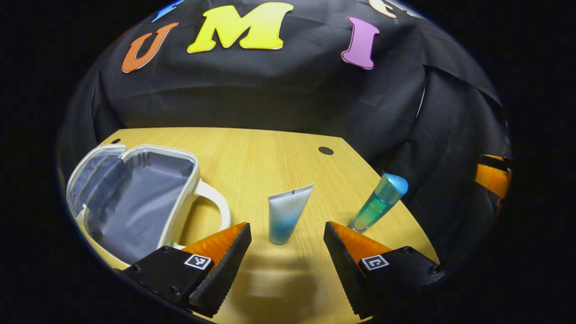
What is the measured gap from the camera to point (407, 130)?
0.512 m

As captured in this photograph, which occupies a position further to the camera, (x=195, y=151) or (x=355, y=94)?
(x=355, y=94)

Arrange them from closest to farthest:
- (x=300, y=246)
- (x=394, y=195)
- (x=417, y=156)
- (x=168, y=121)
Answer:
1. (x=394, y=195)
2. (x=300, y=246)
3. (x=168, y=121)
4. (x=417, y=156)

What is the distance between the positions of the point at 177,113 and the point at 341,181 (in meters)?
0.594

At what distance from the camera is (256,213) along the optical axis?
241 mm

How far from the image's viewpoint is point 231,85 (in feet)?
1.302

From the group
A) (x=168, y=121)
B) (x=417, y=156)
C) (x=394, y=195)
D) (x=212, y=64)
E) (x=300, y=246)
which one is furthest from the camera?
(x=417, y=156)

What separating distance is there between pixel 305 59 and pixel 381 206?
48.9 centimetres

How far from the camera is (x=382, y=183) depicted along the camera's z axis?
171 millimetres

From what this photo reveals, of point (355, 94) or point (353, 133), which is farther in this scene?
point (353, 133)

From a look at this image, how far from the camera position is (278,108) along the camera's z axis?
0.475m

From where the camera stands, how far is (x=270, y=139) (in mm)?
481

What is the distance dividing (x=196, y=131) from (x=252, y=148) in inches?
9.52

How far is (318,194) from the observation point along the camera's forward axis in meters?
0.304

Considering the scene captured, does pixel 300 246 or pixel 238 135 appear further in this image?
pixel 238 135

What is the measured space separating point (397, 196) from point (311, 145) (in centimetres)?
36.7

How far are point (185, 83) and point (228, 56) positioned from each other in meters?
0.174

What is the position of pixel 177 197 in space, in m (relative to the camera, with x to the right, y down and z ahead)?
(-0.202, 0.073, 0.212)

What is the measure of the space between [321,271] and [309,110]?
512mm

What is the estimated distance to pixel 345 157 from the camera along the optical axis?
18.25 inches

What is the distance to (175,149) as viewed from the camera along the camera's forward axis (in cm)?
23.7

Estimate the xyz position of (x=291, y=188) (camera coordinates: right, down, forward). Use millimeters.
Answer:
(7, 63, 310)

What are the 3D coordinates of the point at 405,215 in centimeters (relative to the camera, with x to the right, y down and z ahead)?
(28.8, 15.2, 26.6)
